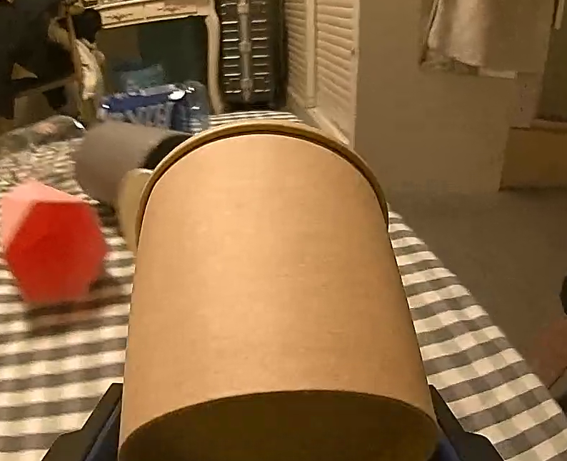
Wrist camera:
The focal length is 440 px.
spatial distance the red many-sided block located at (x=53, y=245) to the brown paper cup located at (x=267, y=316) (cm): 20.0
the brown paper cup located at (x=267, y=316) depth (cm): 7.4
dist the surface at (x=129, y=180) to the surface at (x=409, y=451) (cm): 21.4
